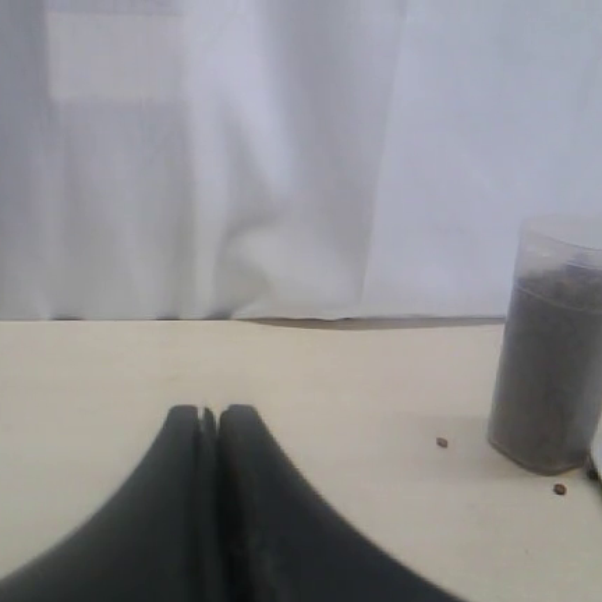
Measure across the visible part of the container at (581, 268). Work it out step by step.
True span ≈ 18.6 cm
Edges: (543, 472), (591, 219)
Span in pixels = √((591 − 543)² + (472 − 219)²) = 258 px
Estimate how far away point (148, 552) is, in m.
0.070
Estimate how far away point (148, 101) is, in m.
0.656
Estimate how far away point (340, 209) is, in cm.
69.9
